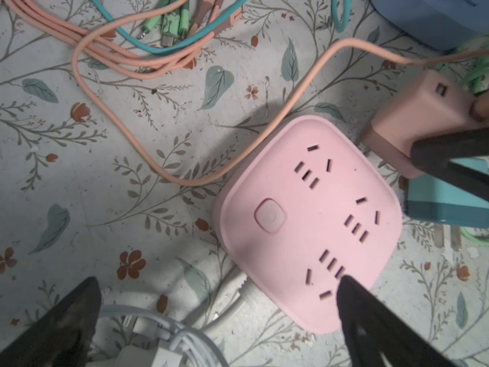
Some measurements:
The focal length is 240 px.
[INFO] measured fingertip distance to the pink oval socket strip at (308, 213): 7.1 centimetres
